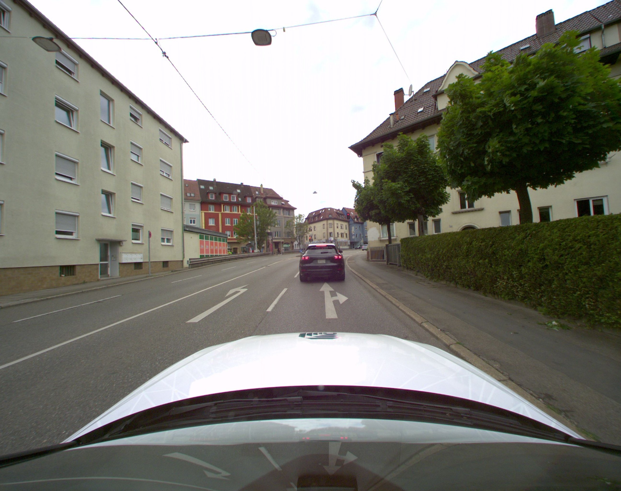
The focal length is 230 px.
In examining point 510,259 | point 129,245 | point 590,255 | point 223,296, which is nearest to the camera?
point 590,255

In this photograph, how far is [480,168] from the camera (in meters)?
4.73

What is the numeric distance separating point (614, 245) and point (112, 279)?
19.9 metres

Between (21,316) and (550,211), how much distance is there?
2237 cm

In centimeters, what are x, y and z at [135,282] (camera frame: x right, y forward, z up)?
(-1031, 1335, -215)

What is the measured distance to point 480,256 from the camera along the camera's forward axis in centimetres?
544

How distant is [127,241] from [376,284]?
1655cm

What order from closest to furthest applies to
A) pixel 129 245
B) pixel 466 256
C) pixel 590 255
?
1. pixel 590 255
2. pixel 466 256
3. pixel 129 245

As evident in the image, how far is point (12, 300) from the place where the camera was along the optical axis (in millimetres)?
8710

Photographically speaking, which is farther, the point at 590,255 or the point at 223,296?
the point at 223,296

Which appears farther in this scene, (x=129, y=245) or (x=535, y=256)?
(x=129, y=245)

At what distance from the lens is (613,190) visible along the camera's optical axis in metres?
11.5

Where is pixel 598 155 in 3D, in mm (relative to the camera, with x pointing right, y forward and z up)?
(5239, 4296, 1621)

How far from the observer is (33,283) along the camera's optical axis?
34.3 ft

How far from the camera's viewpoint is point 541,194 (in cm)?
1313

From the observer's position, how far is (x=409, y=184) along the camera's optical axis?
28.8 ft

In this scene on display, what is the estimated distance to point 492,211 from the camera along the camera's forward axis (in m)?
14.3

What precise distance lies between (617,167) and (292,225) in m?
59.6

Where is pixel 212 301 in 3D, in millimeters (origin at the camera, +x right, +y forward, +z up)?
(-3001, 6799, -1642)

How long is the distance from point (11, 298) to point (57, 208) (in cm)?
459

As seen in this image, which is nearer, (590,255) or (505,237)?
(590,255)

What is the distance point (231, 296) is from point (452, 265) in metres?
6.75

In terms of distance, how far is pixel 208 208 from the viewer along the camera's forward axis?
5874cm
